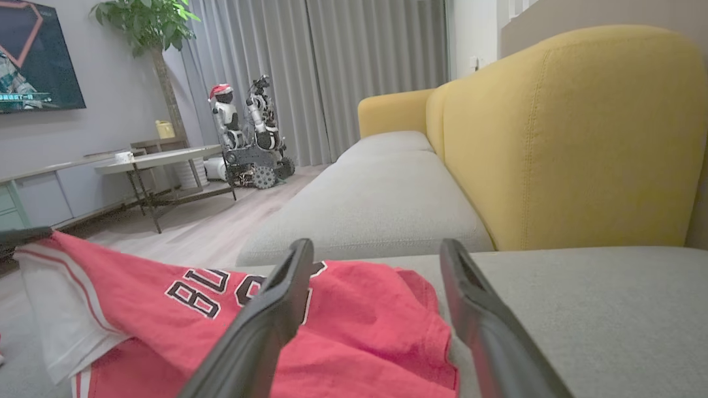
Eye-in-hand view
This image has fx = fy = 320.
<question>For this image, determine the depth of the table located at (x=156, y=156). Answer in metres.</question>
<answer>Roughly 2.142 m.</answer>
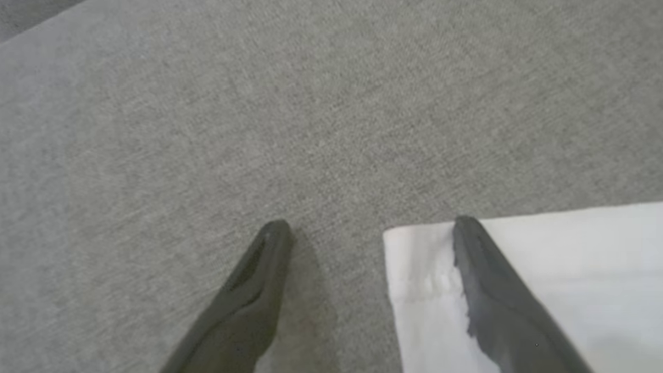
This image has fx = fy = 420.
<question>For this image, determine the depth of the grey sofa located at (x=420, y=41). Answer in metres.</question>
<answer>Roughly 0.115 m.</answer>
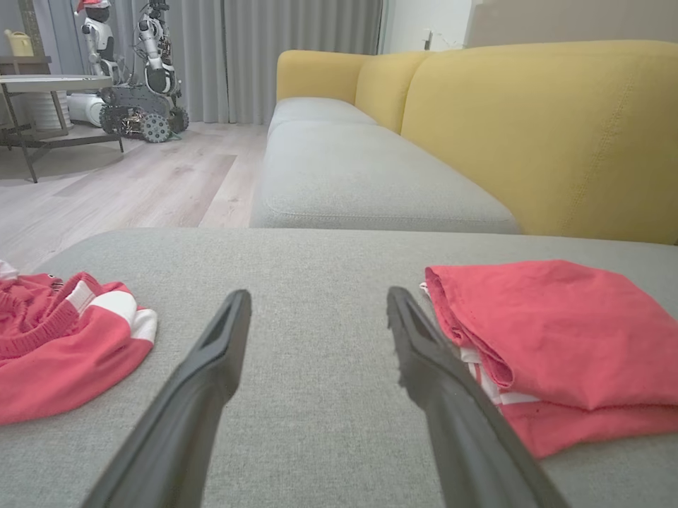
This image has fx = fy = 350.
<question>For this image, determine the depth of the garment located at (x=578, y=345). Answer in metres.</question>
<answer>Roughly 0.266 m.</answer>
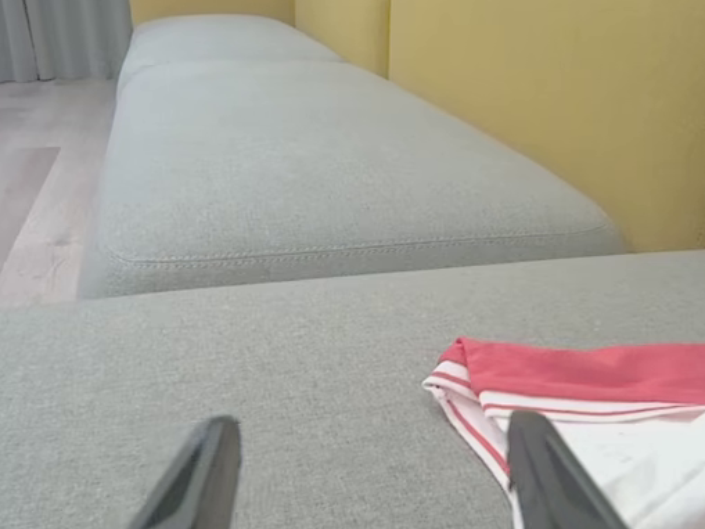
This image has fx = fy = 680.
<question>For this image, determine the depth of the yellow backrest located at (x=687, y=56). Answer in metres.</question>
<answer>Roughly 0.699 m.</answer>
